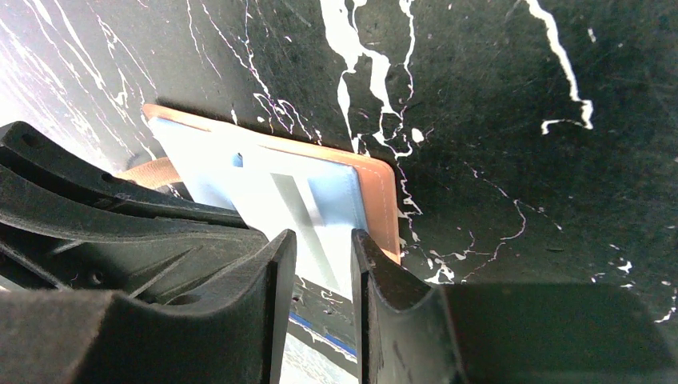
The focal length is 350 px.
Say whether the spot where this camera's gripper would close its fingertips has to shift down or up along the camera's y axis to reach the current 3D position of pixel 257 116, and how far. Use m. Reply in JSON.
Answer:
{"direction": "up", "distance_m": 0.051}

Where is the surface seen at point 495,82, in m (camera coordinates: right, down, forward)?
(0.037, -0.027, 0.082)

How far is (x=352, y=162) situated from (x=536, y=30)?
0.228 feet

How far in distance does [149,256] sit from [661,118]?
0.611 ft

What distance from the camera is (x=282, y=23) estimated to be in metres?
0.108

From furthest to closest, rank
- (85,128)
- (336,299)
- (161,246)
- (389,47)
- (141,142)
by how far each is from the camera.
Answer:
1. (85,128)
2. (141,142)
3. (336,299)
4. (161,246)
5. (389,47)

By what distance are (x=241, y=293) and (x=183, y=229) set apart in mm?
101

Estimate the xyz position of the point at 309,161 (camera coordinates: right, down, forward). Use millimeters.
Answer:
(-12, -14, 141)

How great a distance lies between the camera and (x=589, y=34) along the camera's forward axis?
66 millimetres

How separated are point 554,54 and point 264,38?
8.6 centimetres

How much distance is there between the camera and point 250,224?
7.65 inches

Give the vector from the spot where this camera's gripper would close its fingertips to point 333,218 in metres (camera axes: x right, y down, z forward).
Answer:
(0.005, -0.007, 0.010)

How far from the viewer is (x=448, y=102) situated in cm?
9.2

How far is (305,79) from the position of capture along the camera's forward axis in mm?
117

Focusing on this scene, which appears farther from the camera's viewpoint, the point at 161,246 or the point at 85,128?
the point at 85,128

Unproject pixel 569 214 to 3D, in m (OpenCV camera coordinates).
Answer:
(0.062, 0.005, 0.092)

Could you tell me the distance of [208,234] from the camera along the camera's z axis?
17.0 cm

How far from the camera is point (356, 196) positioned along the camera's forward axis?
0.137 metres

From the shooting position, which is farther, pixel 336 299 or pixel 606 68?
pixel 336 299

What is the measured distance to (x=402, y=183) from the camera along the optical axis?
0.400 feet

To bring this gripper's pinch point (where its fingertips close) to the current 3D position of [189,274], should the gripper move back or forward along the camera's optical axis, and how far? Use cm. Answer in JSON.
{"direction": "forward", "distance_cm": 3.2}

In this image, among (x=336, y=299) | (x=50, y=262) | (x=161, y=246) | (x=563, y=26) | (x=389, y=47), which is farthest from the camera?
(x=336, y=299)

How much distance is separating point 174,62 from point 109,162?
25.0 cm

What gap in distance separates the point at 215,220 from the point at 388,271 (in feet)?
0.392

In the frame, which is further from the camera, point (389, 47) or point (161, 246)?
point (161, 246)

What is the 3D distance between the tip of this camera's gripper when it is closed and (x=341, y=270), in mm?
49

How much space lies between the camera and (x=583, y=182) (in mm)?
85
